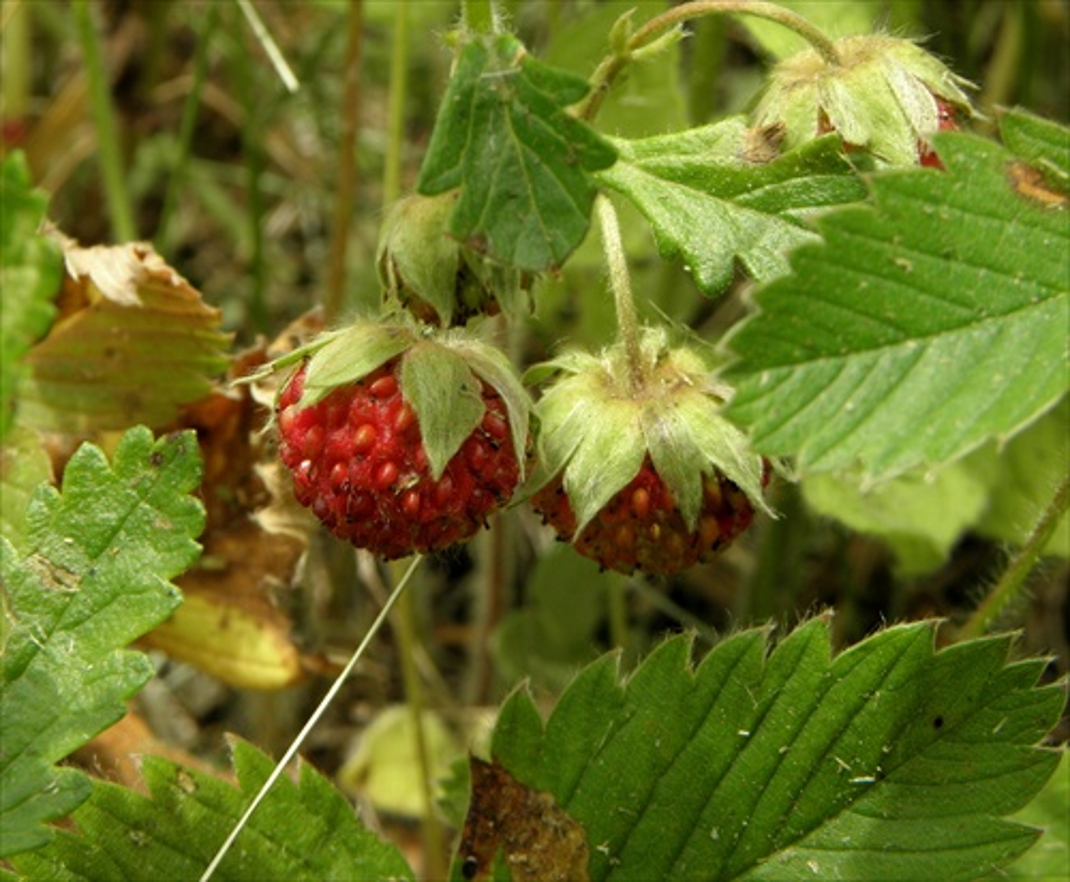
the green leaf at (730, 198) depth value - 12.9 centimeters
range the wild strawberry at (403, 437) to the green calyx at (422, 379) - 0.3 centimeters
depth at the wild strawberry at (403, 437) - 12.5 centimeters
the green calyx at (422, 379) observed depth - 12.5 centimeters
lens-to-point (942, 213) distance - 11.7 centimeters
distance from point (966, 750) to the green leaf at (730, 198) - 3.2 centimeters
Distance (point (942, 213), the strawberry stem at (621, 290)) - 2.0 centimeters
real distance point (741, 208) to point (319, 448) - 2.6 centimeters
